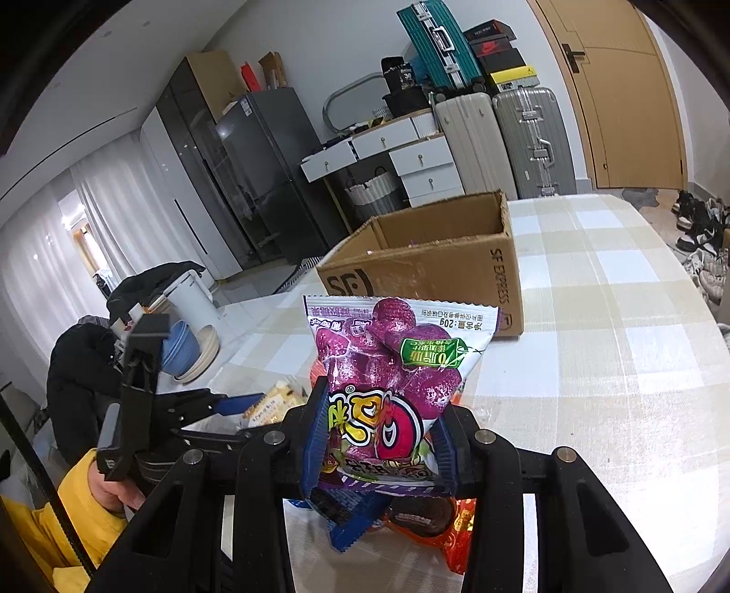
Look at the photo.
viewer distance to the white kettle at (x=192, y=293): 0.84 metres.
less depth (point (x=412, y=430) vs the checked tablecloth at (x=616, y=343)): Point (x=412, y=430).
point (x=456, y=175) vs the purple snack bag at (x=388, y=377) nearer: The purple snack bag at (x=388, y=377).
